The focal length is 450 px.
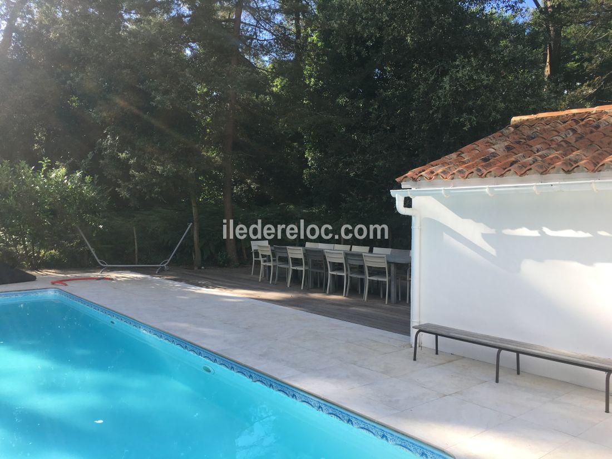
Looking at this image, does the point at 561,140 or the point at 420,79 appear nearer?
the point at 561,140

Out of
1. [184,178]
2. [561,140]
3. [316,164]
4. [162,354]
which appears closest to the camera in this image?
[561,140]

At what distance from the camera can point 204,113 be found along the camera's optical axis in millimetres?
11883

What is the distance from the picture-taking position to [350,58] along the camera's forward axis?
13109mm

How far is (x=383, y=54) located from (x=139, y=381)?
9888 mm

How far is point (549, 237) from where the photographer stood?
14.8ft

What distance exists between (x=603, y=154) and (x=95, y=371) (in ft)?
20.0

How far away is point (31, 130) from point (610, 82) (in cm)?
1852

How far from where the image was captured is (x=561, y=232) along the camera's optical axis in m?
4.43

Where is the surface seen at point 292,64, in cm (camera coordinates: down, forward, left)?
(-456, 1255, 38)

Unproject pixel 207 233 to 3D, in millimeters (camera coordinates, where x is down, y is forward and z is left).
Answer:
(141, 14406, 3130)

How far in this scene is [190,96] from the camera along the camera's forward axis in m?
11.5

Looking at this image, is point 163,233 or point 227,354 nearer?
point 227,354

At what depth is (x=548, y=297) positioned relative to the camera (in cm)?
452

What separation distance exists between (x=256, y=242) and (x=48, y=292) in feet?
15.5

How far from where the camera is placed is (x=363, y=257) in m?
8.33

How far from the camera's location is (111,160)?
41.5ft

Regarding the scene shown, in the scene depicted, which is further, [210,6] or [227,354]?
[210,6]

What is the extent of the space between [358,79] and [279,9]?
3077mm

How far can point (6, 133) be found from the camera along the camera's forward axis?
48.6ft

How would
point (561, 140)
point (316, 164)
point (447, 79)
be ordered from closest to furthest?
point (561, 140)
point (447, 79)
point (316, 164)

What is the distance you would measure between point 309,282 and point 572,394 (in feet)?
20.6

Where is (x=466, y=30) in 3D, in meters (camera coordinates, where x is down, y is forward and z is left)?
(-4.65, 10.60, -3.74)
